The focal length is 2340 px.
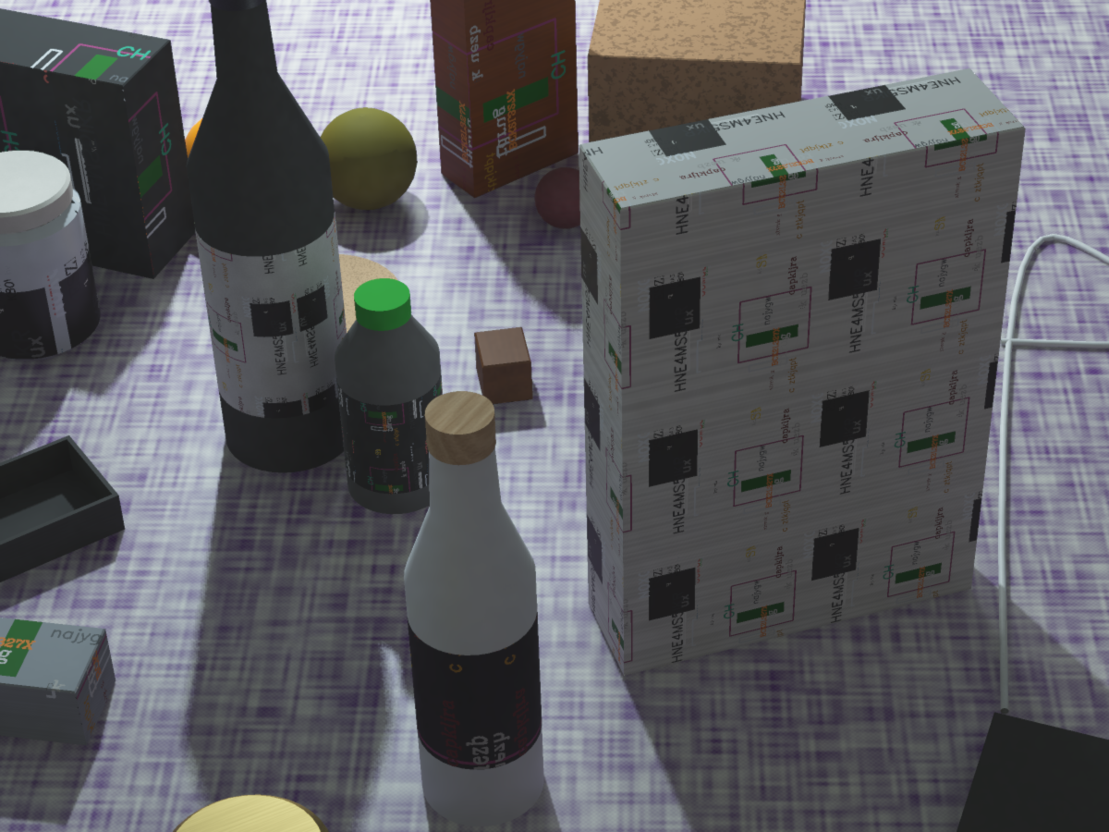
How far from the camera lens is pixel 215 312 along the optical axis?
4.208ft

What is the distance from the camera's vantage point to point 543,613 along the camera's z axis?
1.241 m

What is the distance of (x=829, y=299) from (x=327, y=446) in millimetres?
362

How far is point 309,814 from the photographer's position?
38.95 inches

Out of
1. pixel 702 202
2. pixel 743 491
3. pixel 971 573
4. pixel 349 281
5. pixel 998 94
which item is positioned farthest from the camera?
pixel 998 94

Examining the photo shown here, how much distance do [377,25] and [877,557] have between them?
708mm

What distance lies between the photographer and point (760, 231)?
3.463 ft

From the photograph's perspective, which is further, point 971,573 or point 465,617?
point 971,573

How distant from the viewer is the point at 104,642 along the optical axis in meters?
1.186

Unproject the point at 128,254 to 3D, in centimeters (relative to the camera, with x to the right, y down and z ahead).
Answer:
(-27.0, -10.2, 148.4)

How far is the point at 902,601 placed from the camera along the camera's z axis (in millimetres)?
1235

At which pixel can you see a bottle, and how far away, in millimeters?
[386,399], 1256 millimeters

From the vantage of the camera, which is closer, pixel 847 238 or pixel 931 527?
pixel 847 238

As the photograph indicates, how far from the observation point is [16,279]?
1.380 m

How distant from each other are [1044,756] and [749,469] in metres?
0.196

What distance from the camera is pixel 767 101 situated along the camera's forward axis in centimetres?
152.8

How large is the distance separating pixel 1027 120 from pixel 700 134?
0.607m

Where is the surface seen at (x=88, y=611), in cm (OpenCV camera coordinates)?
(-24.9, 10.4, 125.1)
